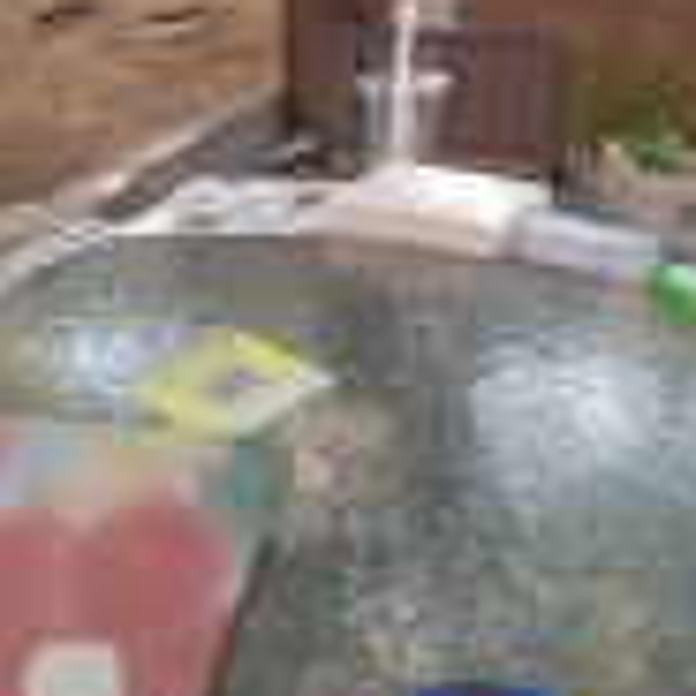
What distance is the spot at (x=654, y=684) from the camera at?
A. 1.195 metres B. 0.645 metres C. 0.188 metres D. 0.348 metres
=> C. 0.188 metres
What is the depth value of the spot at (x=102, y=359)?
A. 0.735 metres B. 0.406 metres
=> B. 0.406 metres
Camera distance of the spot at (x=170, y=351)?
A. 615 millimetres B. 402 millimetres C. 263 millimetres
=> B. 402 millimetres
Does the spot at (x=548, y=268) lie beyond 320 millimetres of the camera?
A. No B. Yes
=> B. Yes
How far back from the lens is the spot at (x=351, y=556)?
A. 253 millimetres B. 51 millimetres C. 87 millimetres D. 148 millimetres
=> A. 253 millimetres
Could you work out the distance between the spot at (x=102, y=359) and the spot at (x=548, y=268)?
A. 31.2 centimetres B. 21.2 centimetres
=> A. 31.2 centimetres
